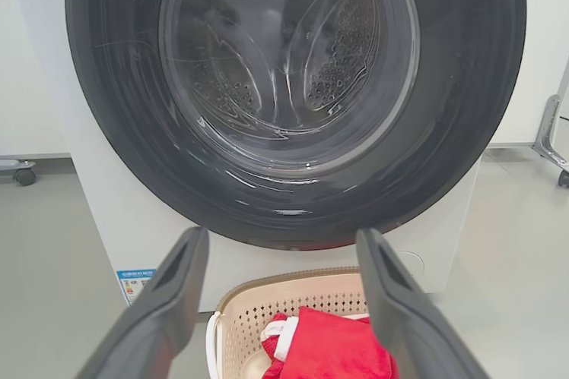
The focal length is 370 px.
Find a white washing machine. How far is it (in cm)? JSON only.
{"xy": [281, 46], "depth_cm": 47.7}
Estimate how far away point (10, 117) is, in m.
1.029
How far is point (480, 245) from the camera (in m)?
0.829
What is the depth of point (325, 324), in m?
0.529
